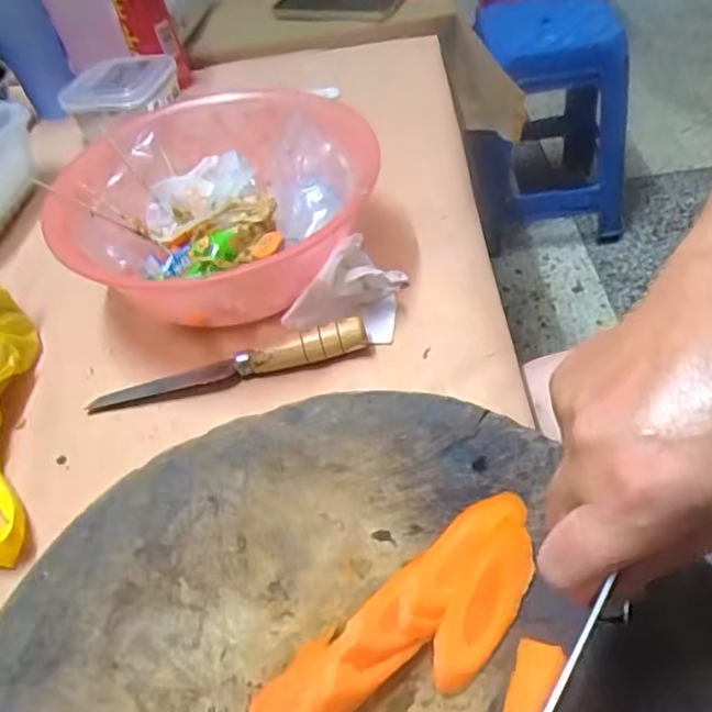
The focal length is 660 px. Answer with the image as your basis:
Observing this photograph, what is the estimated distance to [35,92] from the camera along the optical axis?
0.800 metres

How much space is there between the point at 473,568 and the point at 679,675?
9.5 cm

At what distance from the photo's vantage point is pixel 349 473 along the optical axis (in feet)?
1.202

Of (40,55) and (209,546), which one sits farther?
(40,55)

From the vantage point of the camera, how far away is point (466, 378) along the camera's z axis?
1.511ft

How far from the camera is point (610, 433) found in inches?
8.15

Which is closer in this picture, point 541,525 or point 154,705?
point 154,705

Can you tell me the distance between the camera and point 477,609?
29.9cm

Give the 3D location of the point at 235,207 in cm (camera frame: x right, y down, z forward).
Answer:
(-9.3, -11.5, 50.7)

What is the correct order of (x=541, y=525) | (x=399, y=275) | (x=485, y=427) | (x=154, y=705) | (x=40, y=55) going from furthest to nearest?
(x=40, y=55), (x=399, y=275), (x=485, y=427), (x=541, y=525), (x=154, y=705)

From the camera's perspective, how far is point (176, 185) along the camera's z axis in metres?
0.545

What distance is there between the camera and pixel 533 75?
1.312 metres

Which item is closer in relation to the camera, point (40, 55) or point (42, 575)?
point (42, 575)

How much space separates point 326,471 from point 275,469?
3.0cm

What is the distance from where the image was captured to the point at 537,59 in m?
1.311

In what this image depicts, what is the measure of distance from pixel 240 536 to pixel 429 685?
0.402 feet

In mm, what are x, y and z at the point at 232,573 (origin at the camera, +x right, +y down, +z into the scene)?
(-64, 112, 338)

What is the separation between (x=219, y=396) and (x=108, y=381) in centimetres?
9.3

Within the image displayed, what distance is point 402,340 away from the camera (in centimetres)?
48.3

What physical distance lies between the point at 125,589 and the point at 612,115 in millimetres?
1462

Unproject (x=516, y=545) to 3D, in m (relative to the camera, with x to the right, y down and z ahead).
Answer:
(0.079, 0.093, 0.321)

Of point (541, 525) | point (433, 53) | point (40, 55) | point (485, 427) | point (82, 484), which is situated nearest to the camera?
point (541, 525)

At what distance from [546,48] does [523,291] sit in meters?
0.508
